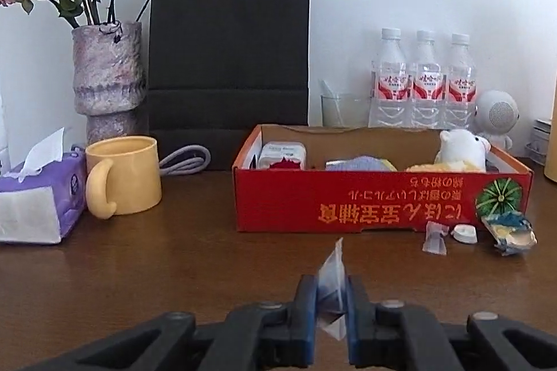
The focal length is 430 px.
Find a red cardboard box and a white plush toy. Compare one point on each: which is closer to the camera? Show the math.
Red cardboard box: pixel (313, 198), depth ~ 44.1 cm
White plush toy: pixel (459, 145), depth ~ 50.2 cm
Compare the depths: 44.1 < 50.2
Closer: red cardboard box
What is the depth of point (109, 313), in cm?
29.8
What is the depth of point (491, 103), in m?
0.71
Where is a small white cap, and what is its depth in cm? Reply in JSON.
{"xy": [463, 232], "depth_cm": 44.4}
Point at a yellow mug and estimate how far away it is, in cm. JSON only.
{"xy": [122, 168], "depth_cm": 46.3}
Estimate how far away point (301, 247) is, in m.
0.42
